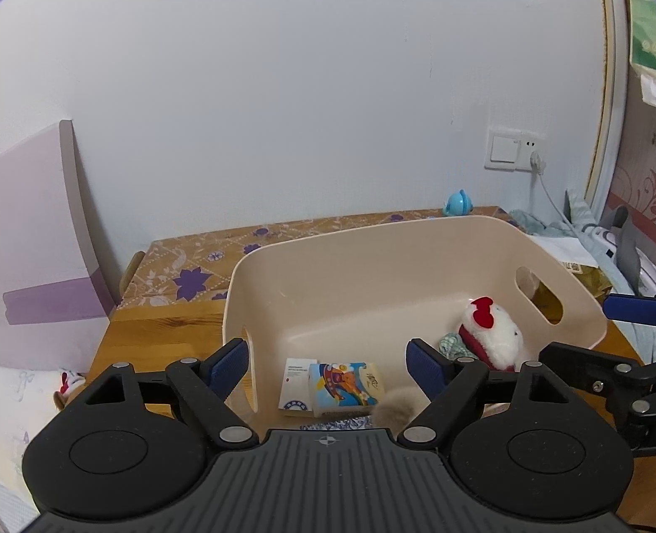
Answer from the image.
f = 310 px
1. At what distance from the camera does the red bow at column 483, row 316 appear?
Close to 0.256 m.
2. At what distance from the camera does the beige plastic bin at column 371, row 254 appear?
Close to 0.320 m.
3. At what distance from the camera does the colourful cartoon tissue pack at column 348, row 381 appear?
Close to 0.264 m.
4. At what distance from the camera does the small white card box at column 296, row 386 appear?
Close to 0.275 m.
5. At what distance from the camera does the spot at column 107, row 74 appear?
Close to 0.353 m.
6. At what distance from the camera does the spot at column 424, row 181 appear?
Close to 0.568 m.
7. Work out whether the spot at column 106, row 380 or the spot at column 534, row 217 is the more distant one.
The spot at column 534, row 217, I'd say.
8. Tell me which of the spot at column 337, row 152 and the spot at column 365, row 271 sits nearer to the lens.
The spot at column 365, row 271 is nearer.
